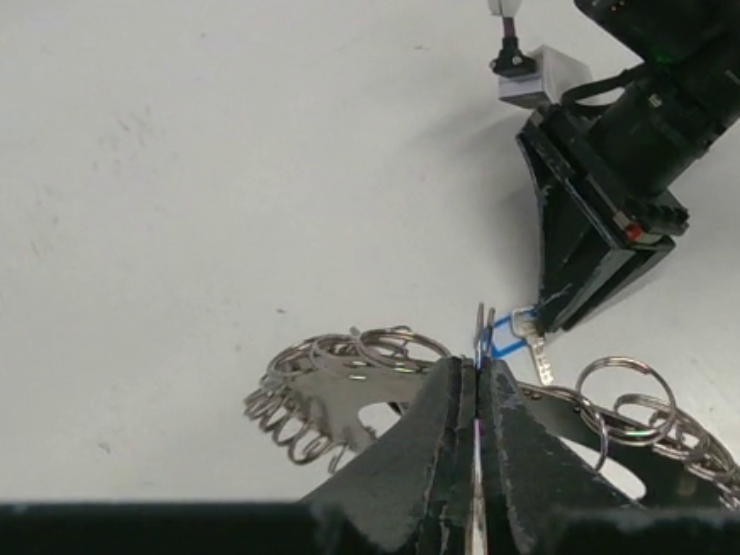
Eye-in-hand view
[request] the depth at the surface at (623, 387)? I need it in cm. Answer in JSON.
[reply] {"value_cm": 44.4}
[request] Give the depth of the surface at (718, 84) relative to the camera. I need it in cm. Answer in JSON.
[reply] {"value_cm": 34.6}
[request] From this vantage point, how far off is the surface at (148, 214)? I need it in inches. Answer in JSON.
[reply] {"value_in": 22.8}
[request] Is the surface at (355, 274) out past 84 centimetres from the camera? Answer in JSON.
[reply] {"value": false}
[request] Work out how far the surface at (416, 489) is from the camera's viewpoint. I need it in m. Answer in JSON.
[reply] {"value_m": 0.081}
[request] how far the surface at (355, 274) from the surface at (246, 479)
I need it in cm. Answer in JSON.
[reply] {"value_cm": 15.1}
